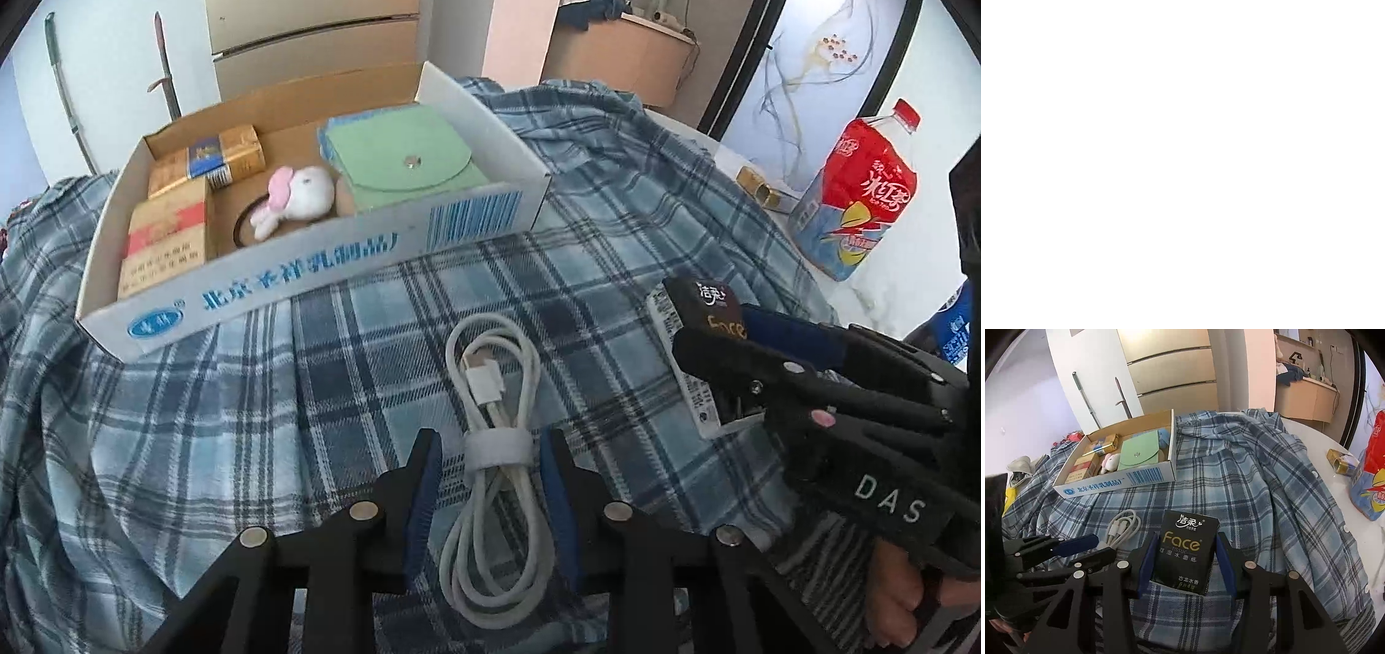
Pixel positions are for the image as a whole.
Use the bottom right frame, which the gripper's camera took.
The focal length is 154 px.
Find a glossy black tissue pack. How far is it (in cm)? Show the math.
Pixel: (1185, 552)
Edges: (1158, 545), (1213, 557)
Size in the image = sqrt((1213 - 1158)^2 + (557 - 545)^2) = 56 px
Real size ≈ 4.2 cm
Distance from the camera = focal length * real size / size in the image = 154 * 4.2 / 56 = 11.6 cm
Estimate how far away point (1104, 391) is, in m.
1.102
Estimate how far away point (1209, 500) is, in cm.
18.5
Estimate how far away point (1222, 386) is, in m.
1.175
